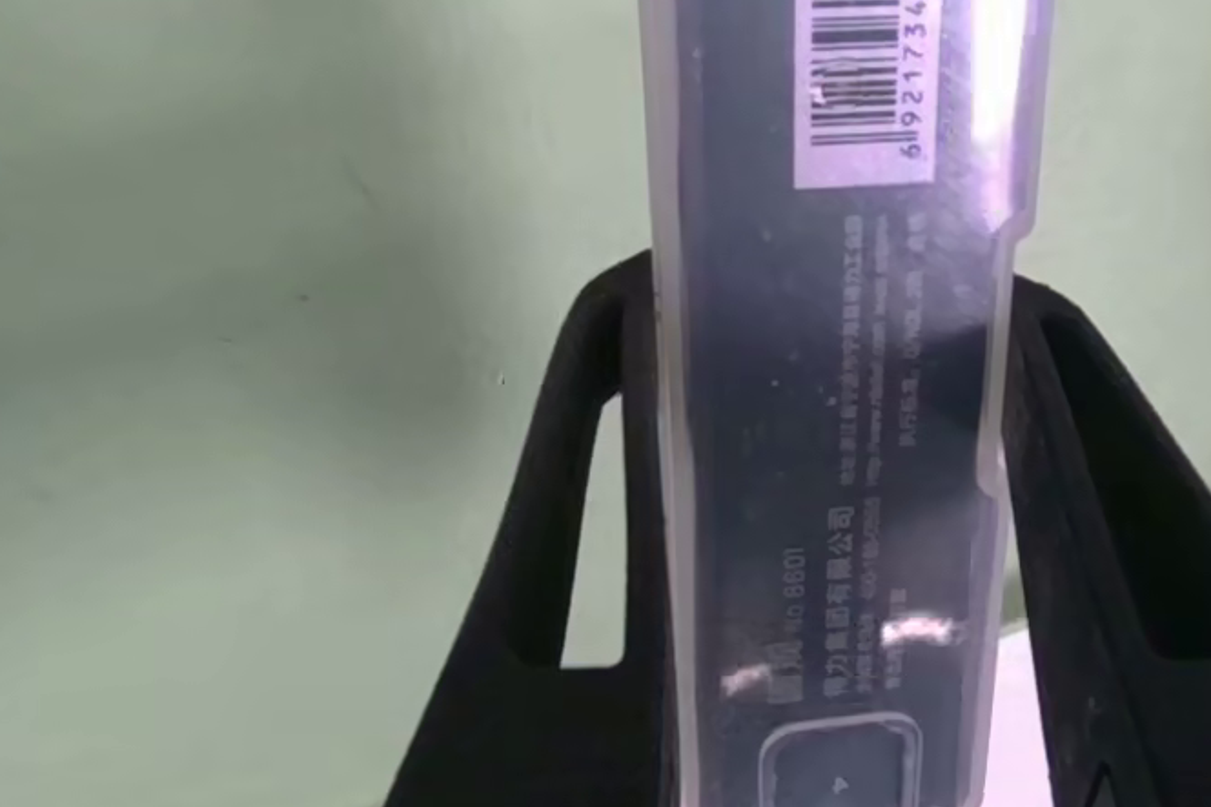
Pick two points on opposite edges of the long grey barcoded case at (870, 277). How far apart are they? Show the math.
Actual size ≈ 4.1 cm
Opposite edges: (656, 277), (1013, 277)
Apparent size = 1013 - 656 = 357 px
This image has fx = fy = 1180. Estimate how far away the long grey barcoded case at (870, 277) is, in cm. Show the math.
Distance = focal length · actual size / apparent size = 1180 · 4.1 / 357 = 13.6 cm
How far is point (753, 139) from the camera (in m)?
0.13
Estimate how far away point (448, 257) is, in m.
0.22
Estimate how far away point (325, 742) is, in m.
0.23
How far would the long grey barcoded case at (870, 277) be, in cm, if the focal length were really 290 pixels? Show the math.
Distance = focal length · actual size / apparent size = 290 · 4.1 / 357 = 3.3 cm
